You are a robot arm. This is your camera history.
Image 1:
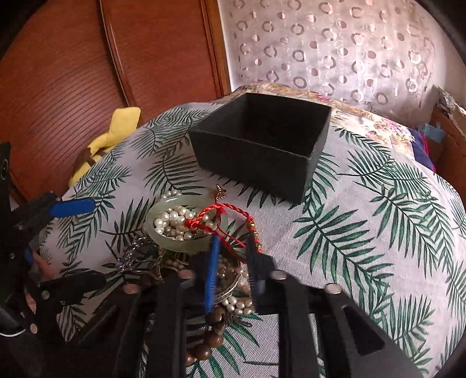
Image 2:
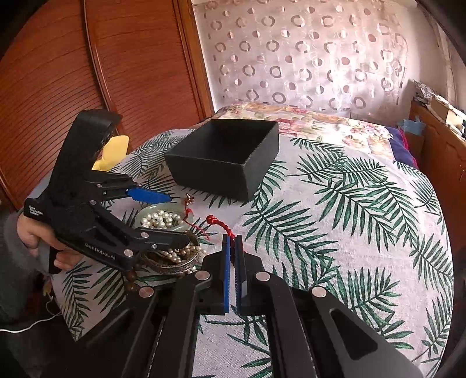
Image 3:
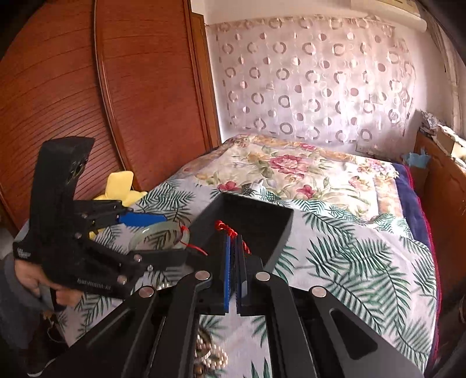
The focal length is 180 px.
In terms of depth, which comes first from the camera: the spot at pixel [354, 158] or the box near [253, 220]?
the box near [253, 220]
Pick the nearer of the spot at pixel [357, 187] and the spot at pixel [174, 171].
the spot at pixel [357, 187]
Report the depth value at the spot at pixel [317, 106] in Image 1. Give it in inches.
approx. 7.3 in
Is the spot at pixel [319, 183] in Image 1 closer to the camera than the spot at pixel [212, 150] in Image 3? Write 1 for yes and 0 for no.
1
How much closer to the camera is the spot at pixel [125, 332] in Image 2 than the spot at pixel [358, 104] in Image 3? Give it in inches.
50.1 in
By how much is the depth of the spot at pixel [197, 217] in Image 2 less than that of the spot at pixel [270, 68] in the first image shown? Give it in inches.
56.3 in
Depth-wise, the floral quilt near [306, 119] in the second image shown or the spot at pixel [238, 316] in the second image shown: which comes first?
the spot at pixel [238, 316] in the second image shown
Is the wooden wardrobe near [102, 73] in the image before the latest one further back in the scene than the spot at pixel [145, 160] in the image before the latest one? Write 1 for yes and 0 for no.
1
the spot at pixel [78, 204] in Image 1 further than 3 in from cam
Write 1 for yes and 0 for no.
1
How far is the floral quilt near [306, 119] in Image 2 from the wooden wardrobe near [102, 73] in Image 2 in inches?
approx. 50.4 in
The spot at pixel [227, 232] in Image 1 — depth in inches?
approx. 6.2 in
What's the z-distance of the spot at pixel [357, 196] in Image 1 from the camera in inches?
approx. 6.2 in
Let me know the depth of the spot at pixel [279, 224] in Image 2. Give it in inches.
approx. 7.4 in
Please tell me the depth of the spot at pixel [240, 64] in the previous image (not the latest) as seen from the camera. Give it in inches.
approx. 67.1 in
